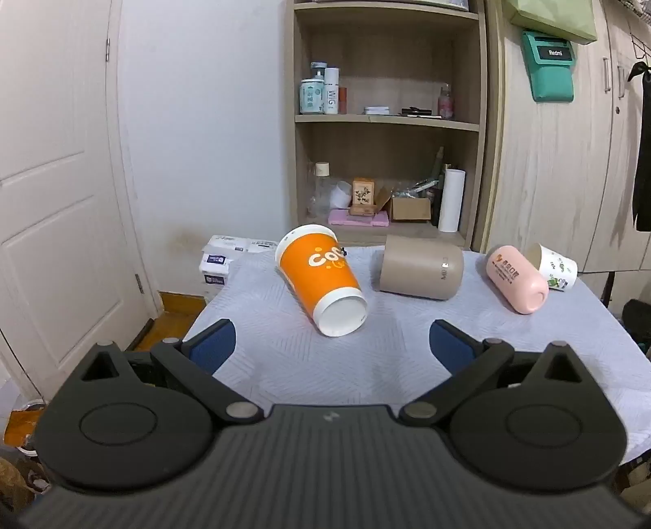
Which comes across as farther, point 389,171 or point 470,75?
point 389,171

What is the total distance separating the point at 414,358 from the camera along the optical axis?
28.6cm

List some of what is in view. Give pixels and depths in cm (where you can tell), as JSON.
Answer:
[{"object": "orange cup", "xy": [322, 279], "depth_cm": 31.9}, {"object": "desk", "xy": [285, 366], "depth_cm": 27.8}, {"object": "white door", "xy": [53, 204]}]

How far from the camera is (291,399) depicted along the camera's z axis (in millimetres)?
240

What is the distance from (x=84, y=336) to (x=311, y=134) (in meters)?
1.15

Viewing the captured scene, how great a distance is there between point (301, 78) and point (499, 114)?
0.50m

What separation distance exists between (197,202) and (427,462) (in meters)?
1.29

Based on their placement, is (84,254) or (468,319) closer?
(468,319)

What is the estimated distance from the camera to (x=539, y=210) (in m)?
0.63

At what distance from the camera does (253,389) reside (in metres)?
0.25

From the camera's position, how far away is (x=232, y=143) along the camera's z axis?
1057mm

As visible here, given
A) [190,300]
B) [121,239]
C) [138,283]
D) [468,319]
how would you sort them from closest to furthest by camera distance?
[468,319]
[121,239]
[138,283]
[190,300]

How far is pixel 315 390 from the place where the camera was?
0.826 feet

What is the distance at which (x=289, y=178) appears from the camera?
0.75 metres

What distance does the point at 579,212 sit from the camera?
2.004 feet

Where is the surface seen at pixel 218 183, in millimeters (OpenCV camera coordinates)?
(-442, -270, 1133)

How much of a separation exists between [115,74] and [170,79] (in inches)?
11.67

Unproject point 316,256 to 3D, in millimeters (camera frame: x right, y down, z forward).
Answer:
(-15, 5, 347)
